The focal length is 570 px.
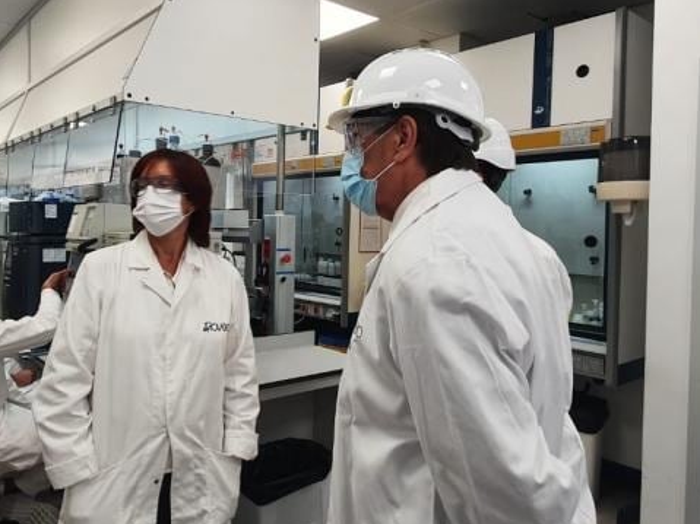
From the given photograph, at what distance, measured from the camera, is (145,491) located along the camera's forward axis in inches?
60.0

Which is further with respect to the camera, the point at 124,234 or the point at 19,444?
the point at 124,234

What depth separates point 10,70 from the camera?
4.21m

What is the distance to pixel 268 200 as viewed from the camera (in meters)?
3.07

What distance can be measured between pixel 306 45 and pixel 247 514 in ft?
7.36

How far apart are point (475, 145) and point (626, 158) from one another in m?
1.78

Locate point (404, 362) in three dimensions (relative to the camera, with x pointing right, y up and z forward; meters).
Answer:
(0.07, -0.15, 0.89)

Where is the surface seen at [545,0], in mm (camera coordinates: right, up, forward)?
(1177, 1622, 3660)

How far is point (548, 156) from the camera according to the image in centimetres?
328

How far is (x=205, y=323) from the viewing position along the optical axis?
1646 millimetres

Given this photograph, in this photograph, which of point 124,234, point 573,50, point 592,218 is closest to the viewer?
point 124,234

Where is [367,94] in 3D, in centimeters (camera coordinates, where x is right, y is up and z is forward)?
(3, 32, 108)

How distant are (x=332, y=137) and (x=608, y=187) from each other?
1.96 metres

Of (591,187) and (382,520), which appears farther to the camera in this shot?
(591,187)

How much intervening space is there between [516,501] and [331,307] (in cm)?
350

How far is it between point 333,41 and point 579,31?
1941 millimetres

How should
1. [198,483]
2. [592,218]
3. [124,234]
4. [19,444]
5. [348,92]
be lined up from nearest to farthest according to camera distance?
1. [348,92]
2. [198,483]
3. [19,444]
4. [124,234]
5. [592,218]

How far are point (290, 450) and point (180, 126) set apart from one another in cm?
162

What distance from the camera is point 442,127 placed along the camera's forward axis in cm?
107

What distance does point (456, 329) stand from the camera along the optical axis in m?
0.84

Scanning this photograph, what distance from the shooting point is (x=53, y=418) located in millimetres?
1468

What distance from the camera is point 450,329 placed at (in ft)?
2.77

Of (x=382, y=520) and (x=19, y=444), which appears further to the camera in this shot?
(x=19, y=444)
